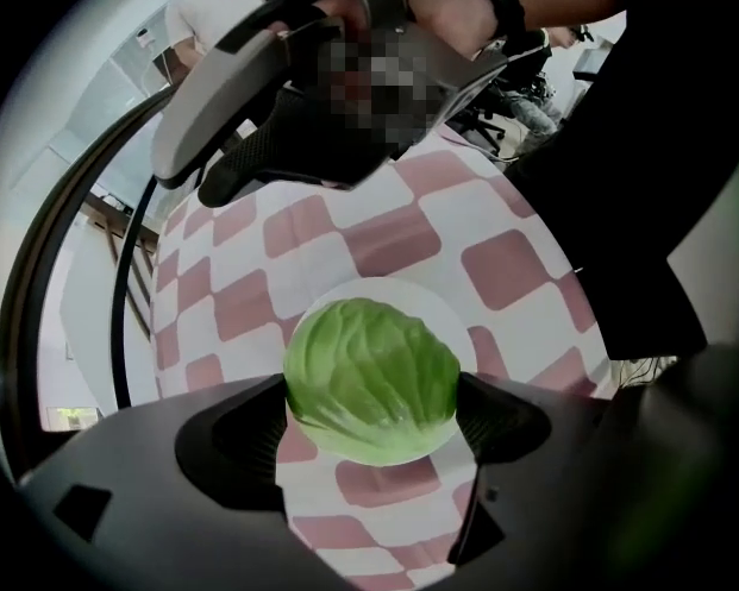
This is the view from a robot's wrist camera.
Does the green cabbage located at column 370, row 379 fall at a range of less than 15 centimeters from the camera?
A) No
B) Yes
B)
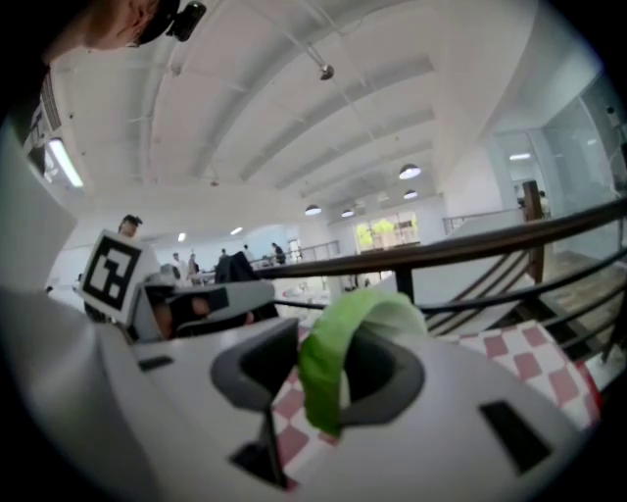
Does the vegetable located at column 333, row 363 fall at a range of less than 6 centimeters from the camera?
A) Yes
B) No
B)
